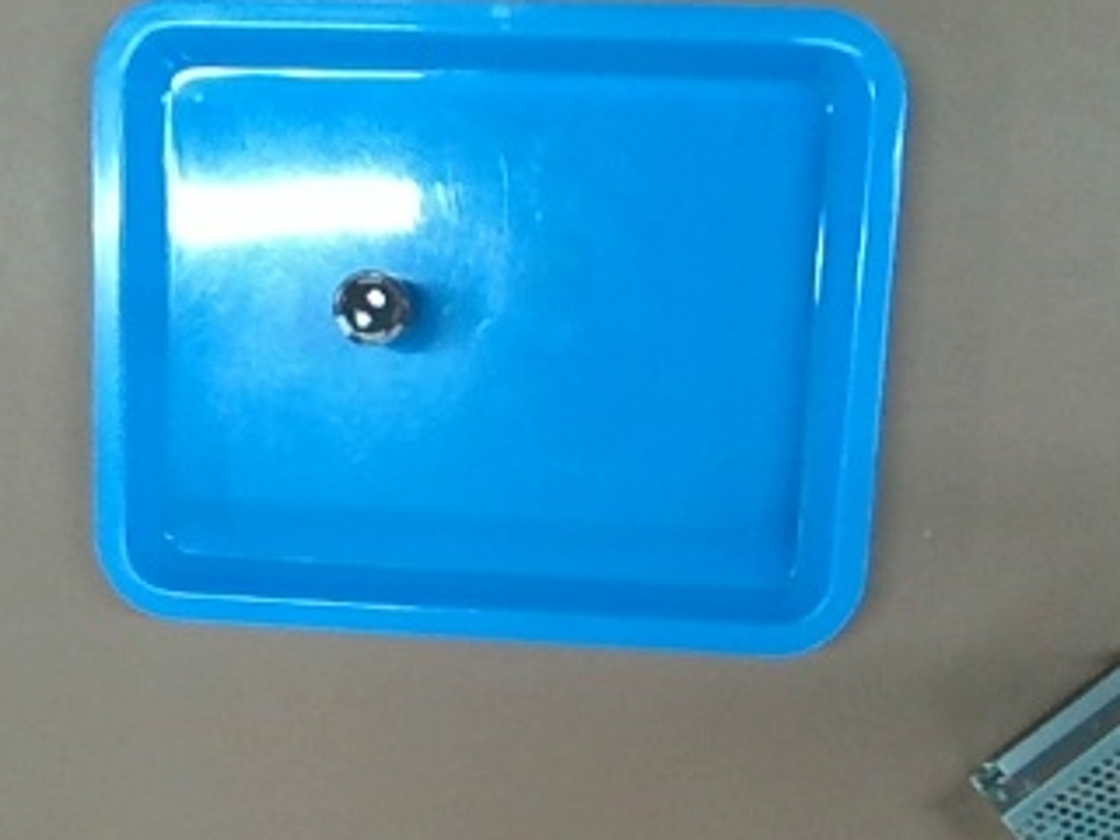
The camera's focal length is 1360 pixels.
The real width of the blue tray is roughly 33.1 centimeters.
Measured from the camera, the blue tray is 58.1 centimeters away.
